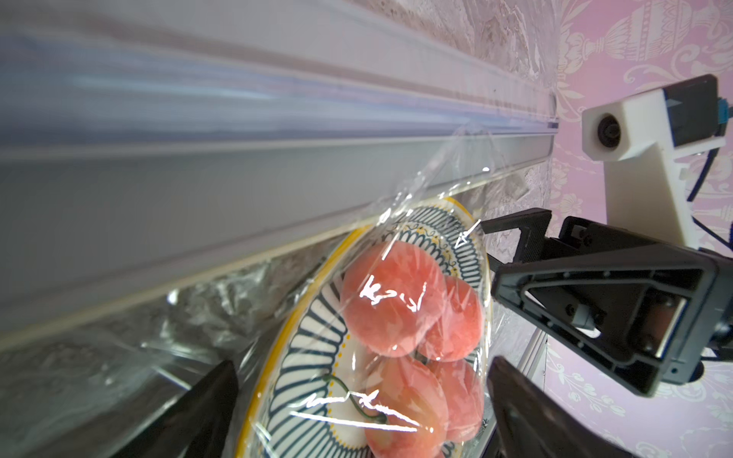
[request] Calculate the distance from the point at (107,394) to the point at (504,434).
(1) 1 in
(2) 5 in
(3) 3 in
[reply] 2
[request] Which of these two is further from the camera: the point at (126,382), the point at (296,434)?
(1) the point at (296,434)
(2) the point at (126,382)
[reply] 1
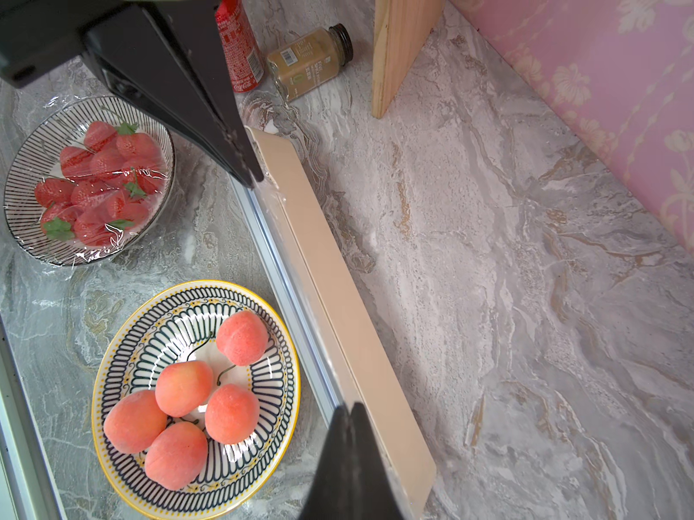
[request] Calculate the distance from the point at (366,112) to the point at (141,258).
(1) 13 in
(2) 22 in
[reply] 1
